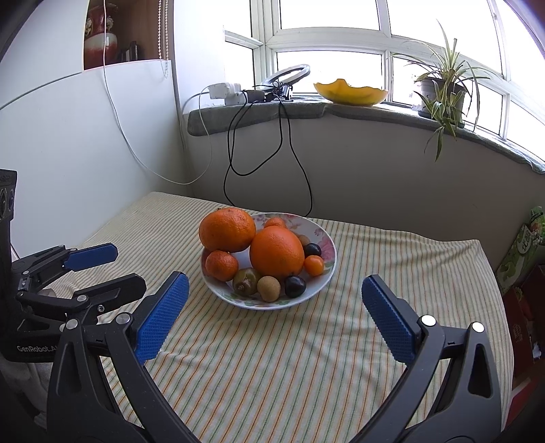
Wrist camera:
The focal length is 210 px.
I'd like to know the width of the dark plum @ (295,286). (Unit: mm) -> 23 mm
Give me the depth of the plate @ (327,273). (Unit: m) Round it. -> 0.23 m
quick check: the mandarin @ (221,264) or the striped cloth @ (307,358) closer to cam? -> The striped cloth
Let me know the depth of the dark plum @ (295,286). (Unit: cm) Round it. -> 21 cm
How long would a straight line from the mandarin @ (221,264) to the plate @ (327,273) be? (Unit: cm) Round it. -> 12 cm
